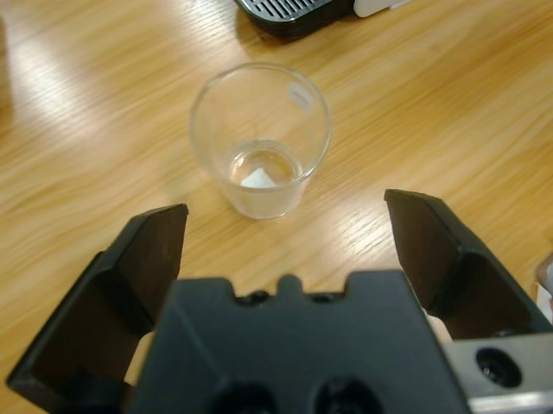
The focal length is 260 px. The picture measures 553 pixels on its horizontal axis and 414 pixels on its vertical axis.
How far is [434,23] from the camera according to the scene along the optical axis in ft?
0.823

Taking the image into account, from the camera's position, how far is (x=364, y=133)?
0.732ft

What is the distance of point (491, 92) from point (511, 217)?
12.2cm

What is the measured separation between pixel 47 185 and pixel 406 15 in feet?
1.173

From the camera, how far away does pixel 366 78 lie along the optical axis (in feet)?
0.767

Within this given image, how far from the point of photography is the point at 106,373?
7.1cm

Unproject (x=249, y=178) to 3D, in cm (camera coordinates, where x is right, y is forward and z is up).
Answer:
(-2.7, 20.9, 3.7)

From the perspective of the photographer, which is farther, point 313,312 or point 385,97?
point 385,97

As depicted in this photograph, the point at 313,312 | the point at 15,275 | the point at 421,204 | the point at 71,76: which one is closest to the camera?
the point at 313,312

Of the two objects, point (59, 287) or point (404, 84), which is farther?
point (404, 84)

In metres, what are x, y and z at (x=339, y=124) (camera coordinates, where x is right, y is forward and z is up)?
(0.049, 0.223, 0.086)

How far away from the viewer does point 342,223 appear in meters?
0.206

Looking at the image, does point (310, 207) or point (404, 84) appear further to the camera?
point (404, 84)

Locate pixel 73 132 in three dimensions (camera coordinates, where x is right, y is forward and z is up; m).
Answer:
(-0.171, 0.207, 0.075)

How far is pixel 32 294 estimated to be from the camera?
0.181 meters

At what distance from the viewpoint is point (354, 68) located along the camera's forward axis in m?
0.235

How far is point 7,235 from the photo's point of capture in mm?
188

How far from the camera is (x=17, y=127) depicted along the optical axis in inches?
8.05

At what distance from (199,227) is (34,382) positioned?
0.499ft

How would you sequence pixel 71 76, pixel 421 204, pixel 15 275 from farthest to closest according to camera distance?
pixel 71 76 → pixel 15 275 → pixel 421 204

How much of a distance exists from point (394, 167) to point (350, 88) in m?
0.083

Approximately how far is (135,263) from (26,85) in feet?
0.837

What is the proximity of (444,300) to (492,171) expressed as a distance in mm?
206
